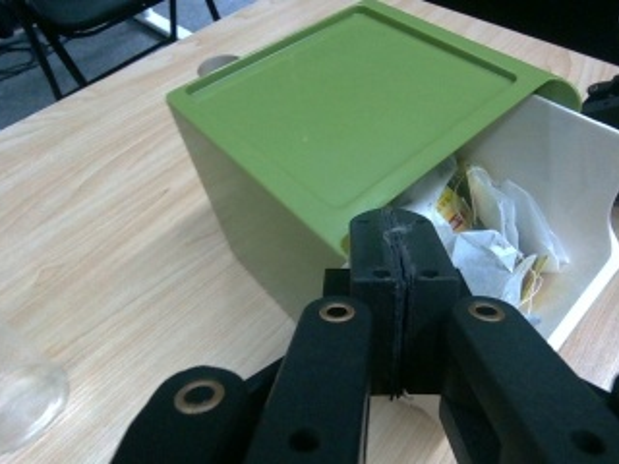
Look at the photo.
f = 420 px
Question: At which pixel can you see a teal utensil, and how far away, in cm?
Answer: No teal utensil in this image.

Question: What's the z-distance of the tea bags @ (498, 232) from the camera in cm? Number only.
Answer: 20.1

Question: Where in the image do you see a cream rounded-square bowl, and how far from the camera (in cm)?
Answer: Not found.

